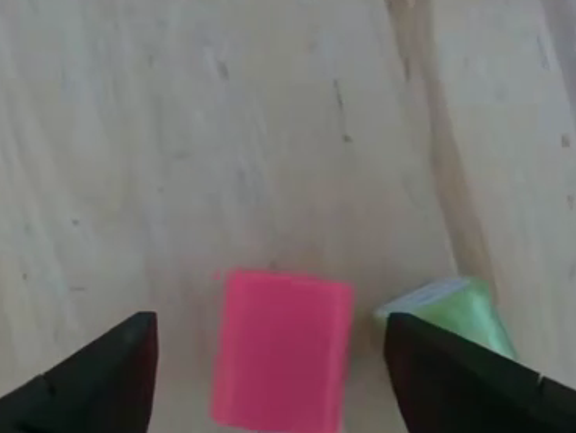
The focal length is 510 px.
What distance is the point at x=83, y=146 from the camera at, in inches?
I'd say 6.2 inches.
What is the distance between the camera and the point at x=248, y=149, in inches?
The depth is 6.4 inches.
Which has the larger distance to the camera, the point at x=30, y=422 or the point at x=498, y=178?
The point at x=498, y=178 is further away.
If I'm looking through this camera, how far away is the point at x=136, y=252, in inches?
Estimated at 6.1 inches.
